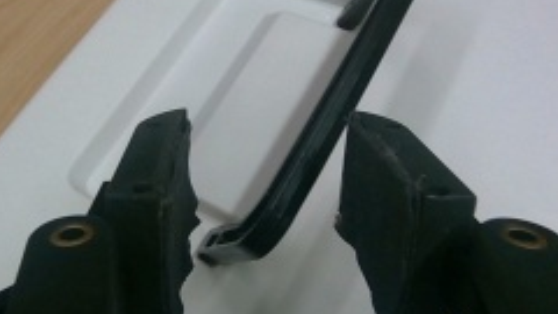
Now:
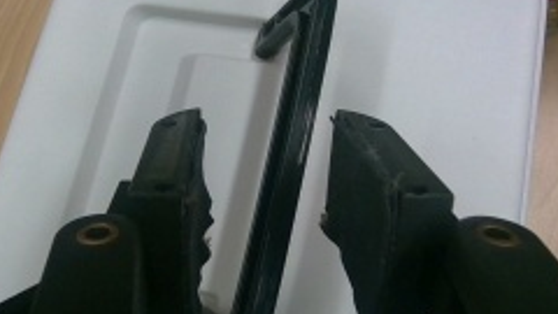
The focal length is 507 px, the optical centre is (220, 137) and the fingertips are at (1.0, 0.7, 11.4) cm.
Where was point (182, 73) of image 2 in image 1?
[260, 28]
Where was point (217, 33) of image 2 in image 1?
[305, 3]
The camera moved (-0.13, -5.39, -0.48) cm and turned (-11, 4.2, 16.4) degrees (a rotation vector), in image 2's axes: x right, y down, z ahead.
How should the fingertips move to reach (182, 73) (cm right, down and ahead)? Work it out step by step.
Same point in image 1: (260, 28)
Lens distortion: small
With the camera's turn undone = (260, 28) rotated by (11, -4.2, -16.4) degrees = (176, -80)
Parallax in y = -80 - 73 = -153 px
Pixels from centre = -80 - 137 = -217 px
Depth = (focal length * move down - pixels from centre * move ahead) / parallax = (507 * (-5.39) - (-217) * (-0.48)) / (-153) = (-2732.73 - 104.16) / (-153) = -2836.89 / (-153) = 18.5 cm
Right of the camera = (x - centre x) * depth / focal length = (182 - 220) * 18.5 / 507 = -1.4 cm
Down from the camera = (y - centre y) * depth / focal length = (73 - 137) * 18.5 / 507 = -2.3 cm
Offset = (right, down, depth) - fingertips = (-1.4, -2.3, 18.5) - (1.0, 0.7, 11.4) = (-2.4, -3.0, 7.1) cm
Is that point where the fingertips would close? no
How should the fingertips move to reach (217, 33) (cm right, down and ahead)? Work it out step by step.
Same point in image 1: (305, 3)
Lens distortion: small
With the camera's turn undone = (305, 3) rotated by (11, -4.2, -16.4) degrees = (214, -121)
Parallax in y = -121 - 33 = -154 px
Pixels from centre = -121 - 137 = -258 px
Depth = (focal length * move down - pixels from centre * move ahead) / parallax = (507 * (-5.39) - (-258) * (-0.48)) / (-154) = (-2732.73 - 123.84) / (-154) = -2856.57 / (-154) = 18.5 cm
Right of the camera = (x - centre x) * depth / focal length = (217 - 220) * 18.5 / 507 = -0.1 cm
Down from the camera = (y - centre y) * depth / focal length = (33 - 137) * 18.5 / 507 = -3.8 cm
Offset = (right, down, depth) - fingertips = (-0.1, -3.8, 18.5) - (1.0, 0.7, 11.4) = (-1.1, -4.5, 7.1) cm
Is that point where the fingertips would close? no
